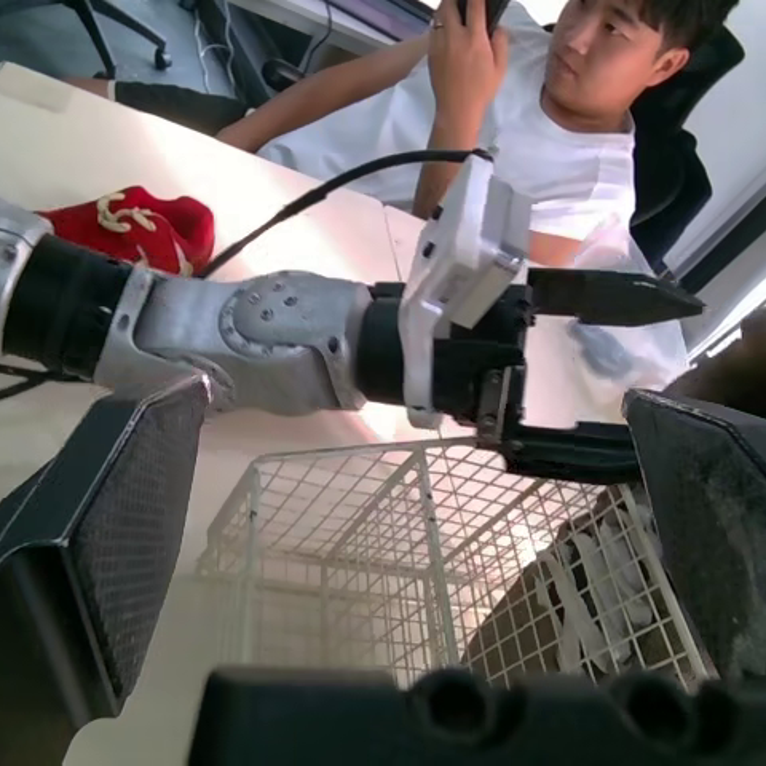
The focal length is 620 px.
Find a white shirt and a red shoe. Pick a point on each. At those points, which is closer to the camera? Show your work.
White shirt: at (573, 174), depth ≈ 89.0 cm
Red shoe: at (134, 227), depth ≈ 40.4 cm
Comparison: 40.4 < 89.0
Closer: red shoe
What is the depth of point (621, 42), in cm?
78.6
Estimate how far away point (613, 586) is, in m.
0.25
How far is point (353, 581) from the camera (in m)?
0.37
